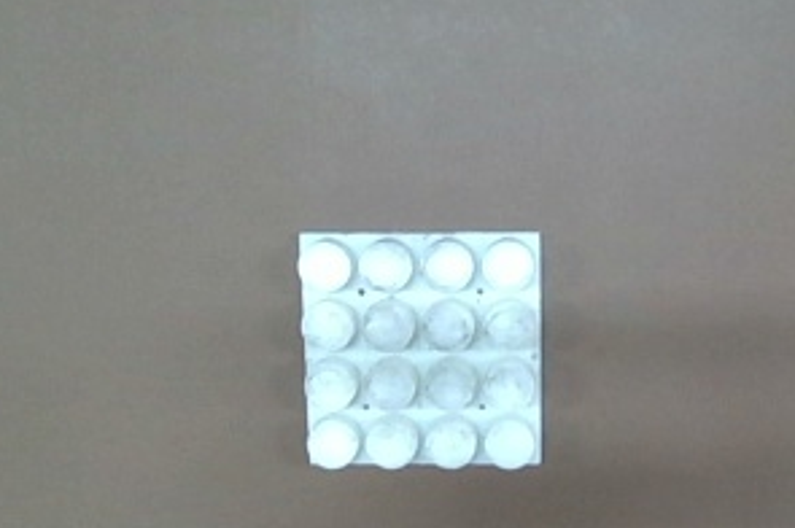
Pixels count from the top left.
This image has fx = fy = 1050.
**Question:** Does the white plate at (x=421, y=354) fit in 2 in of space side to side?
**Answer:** No.

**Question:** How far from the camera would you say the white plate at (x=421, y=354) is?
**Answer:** The depth of the white plate at (x=421, y=354) is 556 mm.

